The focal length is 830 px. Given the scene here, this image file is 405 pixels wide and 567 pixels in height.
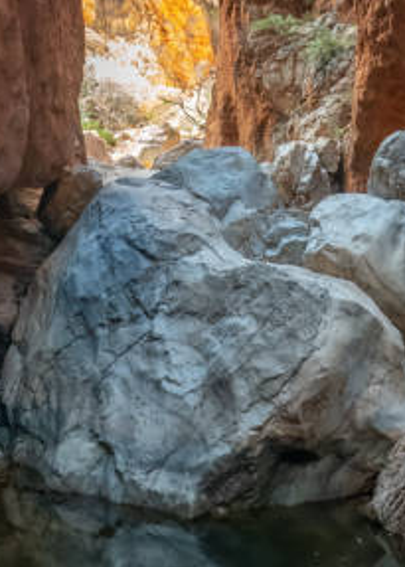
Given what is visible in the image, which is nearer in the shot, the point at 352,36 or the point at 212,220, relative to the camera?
the point at 212,220

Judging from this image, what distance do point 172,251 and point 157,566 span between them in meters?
2.56

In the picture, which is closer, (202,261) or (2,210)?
(202,261)

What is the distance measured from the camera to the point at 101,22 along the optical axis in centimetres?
3218

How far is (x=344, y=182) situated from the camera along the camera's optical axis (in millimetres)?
11063

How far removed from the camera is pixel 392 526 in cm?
444

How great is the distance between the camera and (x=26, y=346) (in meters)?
6.25

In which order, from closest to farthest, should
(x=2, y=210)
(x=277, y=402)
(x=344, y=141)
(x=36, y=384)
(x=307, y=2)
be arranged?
(x=277, y=402) → (x=36, y=384) → (x=2, y=210) → (x=344, y=141) → (x=307, y=2)

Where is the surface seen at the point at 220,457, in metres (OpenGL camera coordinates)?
(0.11, -1.03, -4.85)

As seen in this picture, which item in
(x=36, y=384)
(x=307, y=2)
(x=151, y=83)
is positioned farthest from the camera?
(x=151, y=83)

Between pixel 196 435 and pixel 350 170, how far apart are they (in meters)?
6.23

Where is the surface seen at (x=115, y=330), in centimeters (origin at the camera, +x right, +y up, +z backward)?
(-61, -34, -581)

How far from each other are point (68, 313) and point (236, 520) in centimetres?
218

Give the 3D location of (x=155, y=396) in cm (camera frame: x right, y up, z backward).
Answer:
(-31, -73, -533)

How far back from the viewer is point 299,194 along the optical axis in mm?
10959

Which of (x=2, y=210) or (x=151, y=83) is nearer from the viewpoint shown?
(x=2, y=210)

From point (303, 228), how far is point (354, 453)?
3.17 m

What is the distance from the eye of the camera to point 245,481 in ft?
16.0

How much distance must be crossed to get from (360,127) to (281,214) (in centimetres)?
256

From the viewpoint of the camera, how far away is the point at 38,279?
677 centimetres

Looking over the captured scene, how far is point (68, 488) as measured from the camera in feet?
16.9

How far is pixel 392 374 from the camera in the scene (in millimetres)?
5317

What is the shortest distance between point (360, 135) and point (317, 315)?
5.27 meters
